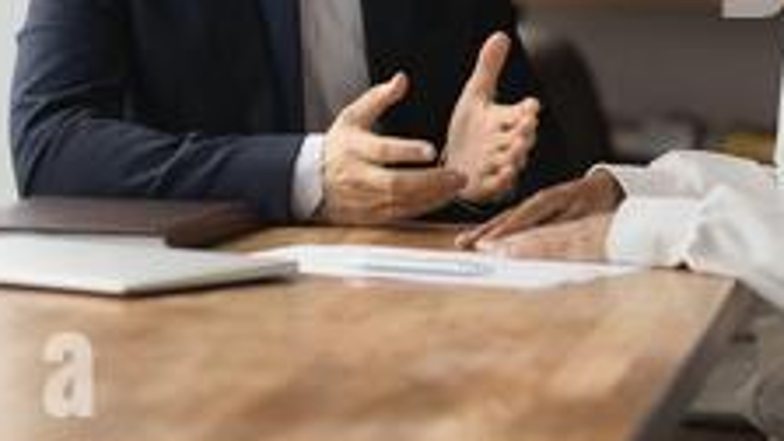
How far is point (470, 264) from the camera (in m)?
2.03
